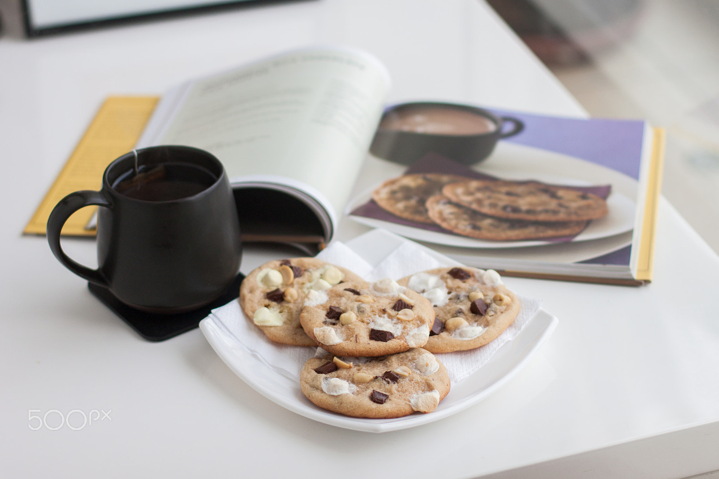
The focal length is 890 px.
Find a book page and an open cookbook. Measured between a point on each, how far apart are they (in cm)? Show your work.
Book page: pixel (289, 118), depth ≈ 65.3 cm
Open cookbook: pixel (419, 167), depth ≈ 67.8 cm
Gap across the image ≈ 10.3 cm
Depth gap = 67.8 - 65.3 = 2.5 cm
Distance = √(gap across the image² + depth gap²) = √(10.3² + 2.5²) = 10.6 cm
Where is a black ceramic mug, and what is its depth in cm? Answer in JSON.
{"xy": [160, 229], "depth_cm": 49.2}
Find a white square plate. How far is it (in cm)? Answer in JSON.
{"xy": [447, 405], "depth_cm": 47.1}
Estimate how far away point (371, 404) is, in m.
0.458
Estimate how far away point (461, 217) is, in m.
0.619
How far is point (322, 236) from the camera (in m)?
0.592
